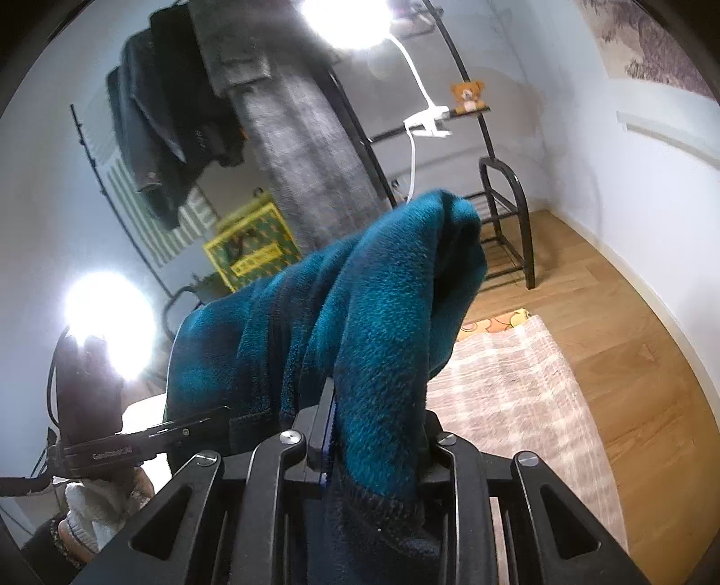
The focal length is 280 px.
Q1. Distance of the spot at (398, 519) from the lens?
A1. Approximately 6.7cm

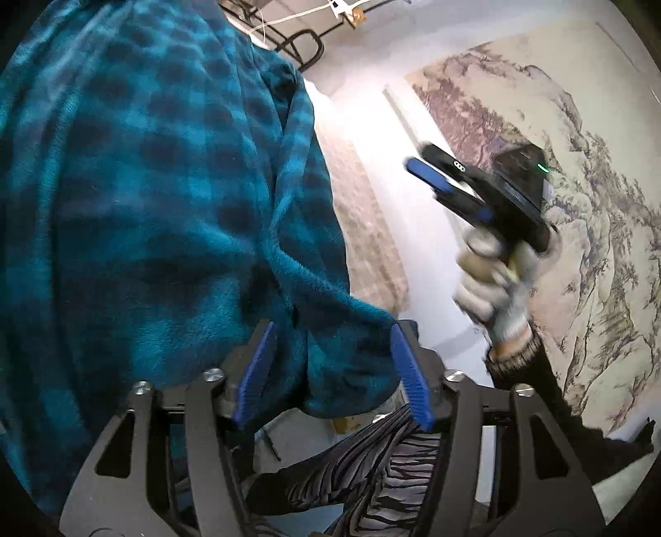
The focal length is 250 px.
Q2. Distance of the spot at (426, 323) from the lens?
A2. Approximately 105.9cm

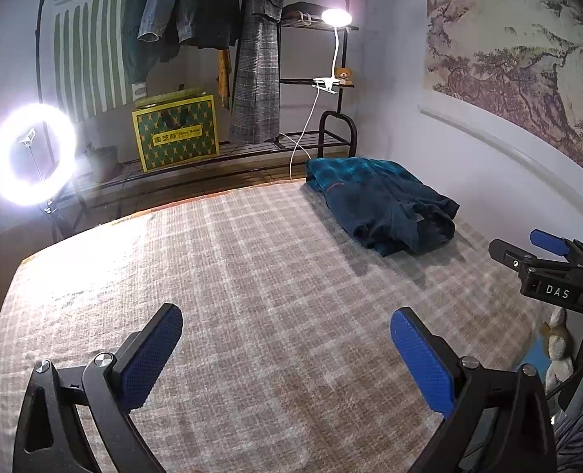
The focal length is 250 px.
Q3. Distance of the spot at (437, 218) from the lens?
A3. Approximately 48.1cm

